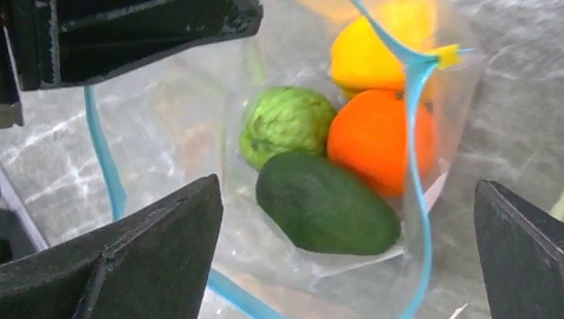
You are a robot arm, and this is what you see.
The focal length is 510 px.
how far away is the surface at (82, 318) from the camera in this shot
It's about 8.5 cm away.

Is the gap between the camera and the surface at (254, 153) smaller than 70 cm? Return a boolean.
True

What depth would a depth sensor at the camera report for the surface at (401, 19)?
It's roughly 32.9 cm from the lens.

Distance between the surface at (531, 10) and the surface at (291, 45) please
It's about 20.5 cm.

